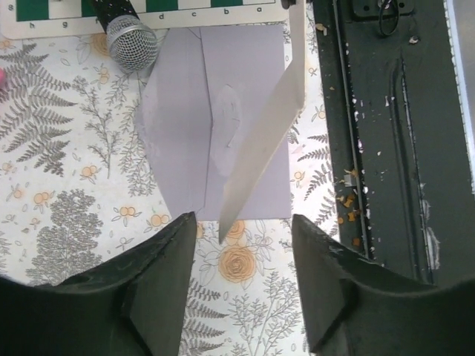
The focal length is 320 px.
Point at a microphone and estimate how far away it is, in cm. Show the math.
Pixel: (131, 38)
Edge pixels: (107, 38), (144, 24)
Span in the image = sqrt((144 - 107)**2 + (38 - 24)**2) = 40 px
Real span ~ 3.9 cm
Distance = focal length * real span / span in the image = 320 * 3.9 / 40 = 31.2 cm
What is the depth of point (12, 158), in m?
0.350
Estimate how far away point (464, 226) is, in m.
0.343
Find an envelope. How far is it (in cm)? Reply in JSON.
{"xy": [219, 67], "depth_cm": 35.8}
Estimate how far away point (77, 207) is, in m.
0.347
